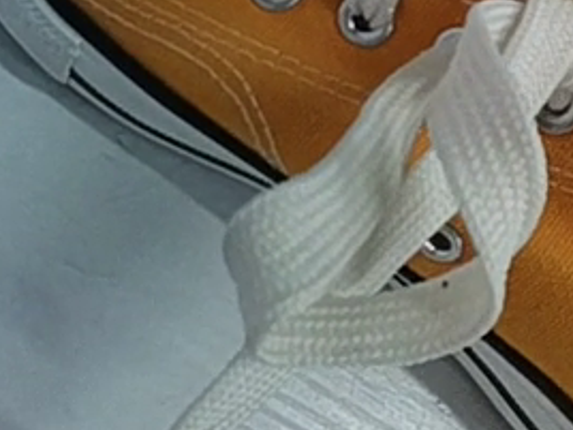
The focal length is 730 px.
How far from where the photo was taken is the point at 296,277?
0.087 metres

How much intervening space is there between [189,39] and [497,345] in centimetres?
8.0

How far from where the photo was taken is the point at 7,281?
14.1cm

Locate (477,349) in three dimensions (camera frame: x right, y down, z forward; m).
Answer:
(0.038, 0.027, 0.140)

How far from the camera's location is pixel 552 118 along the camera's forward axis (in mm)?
113

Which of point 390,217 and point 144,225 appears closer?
point 390,217

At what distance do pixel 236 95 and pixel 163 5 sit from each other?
21 mm

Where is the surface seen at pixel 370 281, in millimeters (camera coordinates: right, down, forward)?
(11, 8, 92)

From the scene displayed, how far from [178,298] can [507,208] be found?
8.3 cm

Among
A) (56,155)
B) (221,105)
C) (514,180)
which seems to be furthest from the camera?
(56,155)

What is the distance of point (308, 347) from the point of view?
0.301 feet

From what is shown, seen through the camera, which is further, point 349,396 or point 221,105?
point 349,396

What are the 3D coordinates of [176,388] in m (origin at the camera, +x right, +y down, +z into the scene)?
(-0.022, 0.035, 0.145)

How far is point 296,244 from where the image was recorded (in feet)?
0.283

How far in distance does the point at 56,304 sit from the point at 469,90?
95 millimetres

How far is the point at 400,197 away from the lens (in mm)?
91

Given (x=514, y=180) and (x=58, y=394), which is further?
(x=58, y=394)

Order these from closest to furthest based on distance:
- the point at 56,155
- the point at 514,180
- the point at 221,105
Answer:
1. the point at 514,180
2. the point at 221,105
3. the point at 56,155

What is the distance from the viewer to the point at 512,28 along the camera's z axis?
96 mm

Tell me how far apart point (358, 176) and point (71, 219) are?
0.080 m

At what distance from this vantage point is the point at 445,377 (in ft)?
0.525

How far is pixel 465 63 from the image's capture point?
9.0 centimetres

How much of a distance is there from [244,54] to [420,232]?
0.165 feet
